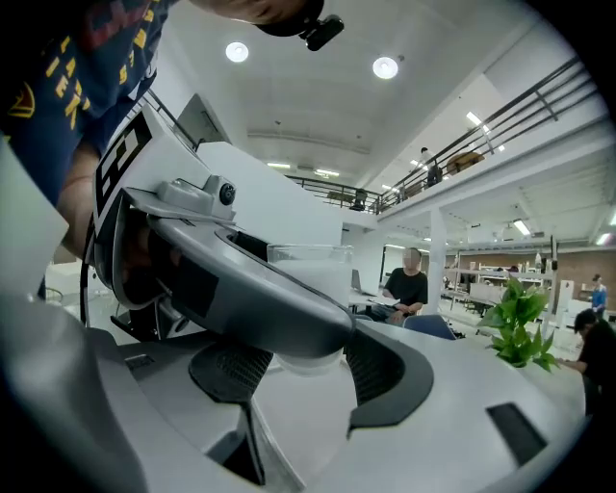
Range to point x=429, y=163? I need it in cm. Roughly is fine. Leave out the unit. 261
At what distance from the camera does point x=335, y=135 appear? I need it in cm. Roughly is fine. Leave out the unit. 519
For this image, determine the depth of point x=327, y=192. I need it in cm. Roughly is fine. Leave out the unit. 520
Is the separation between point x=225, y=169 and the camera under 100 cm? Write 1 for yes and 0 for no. 0
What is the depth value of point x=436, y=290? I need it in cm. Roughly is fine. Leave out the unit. 215
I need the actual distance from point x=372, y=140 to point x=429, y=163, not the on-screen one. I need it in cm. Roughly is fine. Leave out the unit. 350
